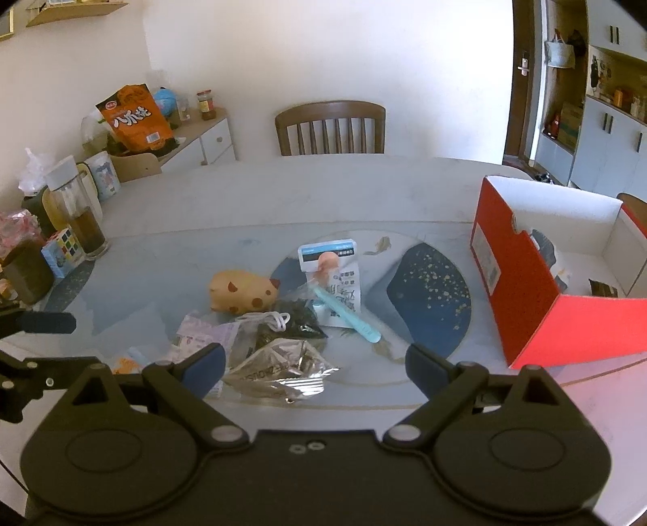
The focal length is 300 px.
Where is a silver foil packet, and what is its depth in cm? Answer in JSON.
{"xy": [288, 370], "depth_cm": 23.4}
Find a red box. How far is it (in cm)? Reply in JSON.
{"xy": [546, 325], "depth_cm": 19.4}
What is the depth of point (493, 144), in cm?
113.9
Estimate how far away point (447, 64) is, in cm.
93.8
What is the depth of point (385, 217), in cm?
45.8
